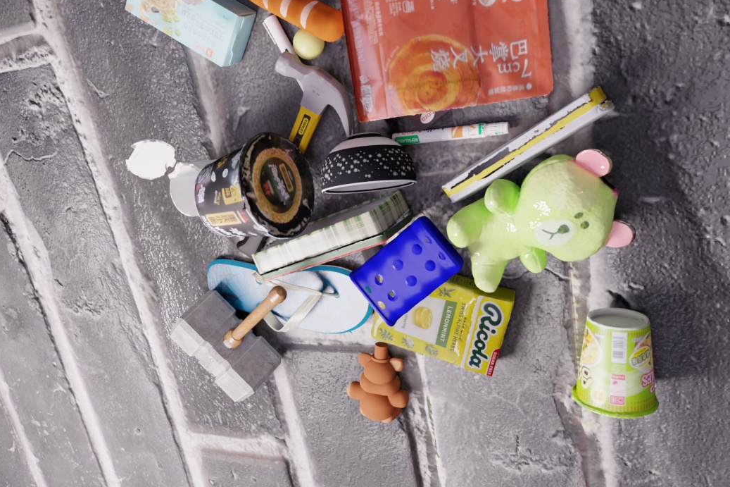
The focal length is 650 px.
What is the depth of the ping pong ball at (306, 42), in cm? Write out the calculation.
Endpoints: (293, 36), (322, 52)
Real span ≈ 4.2 cm
Span in pixels = √((322 - 293)² + (52 - 36)²) = 33 px
Depth = focal length · real span / span in pixels = 650 · 4.2 / 33 = 82.7 cm
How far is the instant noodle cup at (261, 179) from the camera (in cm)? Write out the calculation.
Endpoints: (194, 190), (314, 190)
Real span ≈ 15.8 cm
Span in pixels = 314 - 194 = 120 px
Depth = focal length · real span / span in pixels = 650 · 15.8 / 120 = 85.6 cm
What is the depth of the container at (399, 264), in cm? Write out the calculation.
Endpoints: (369, 301), (446, 238)
Real span ≈ 12.5 cm
Span in pixels = √((446 - 369)² + (301 - 238)²) = 99 px
Depth = focal length · real span / span in pixels = 650 · 12.5 / 99 = 82.1 cm
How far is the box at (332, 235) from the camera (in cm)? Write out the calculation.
Endpoints: (256, 267), (410, 210)
Real span ≈ 22.2 cm
Span in pixels = √((410 - 256)² + (267 - 210)²) = 164 px
Depth = focal length · real span / span in pixels = 650 · 22.2 / 164 = 88.0 cm
